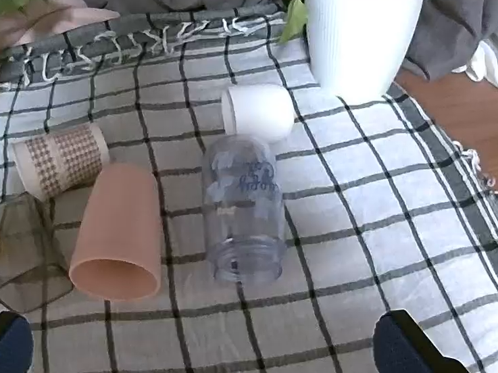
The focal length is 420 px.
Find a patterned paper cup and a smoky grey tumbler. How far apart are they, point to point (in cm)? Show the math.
Patterned paper cup: at (60, 163), depth ≈ 39.2 cm
Smoky grey tumbler: at (23, 254), depth ≈ 32.4 cm
Difference across the image ≈ 8.1 cm
Depth difference = 39.2 - 32.4 = 6.8 cm
Total distance = √(difference across the image² + depth difference²) = √(8.1² + 6.8²) = 10.6 cm
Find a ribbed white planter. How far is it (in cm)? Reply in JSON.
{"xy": [365, 42], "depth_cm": 40.2}
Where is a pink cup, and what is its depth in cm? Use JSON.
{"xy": [119, 234], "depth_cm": 31.7}
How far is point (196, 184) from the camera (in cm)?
42.2
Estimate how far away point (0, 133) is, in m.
0.505
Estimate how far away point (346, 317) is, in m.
0.319
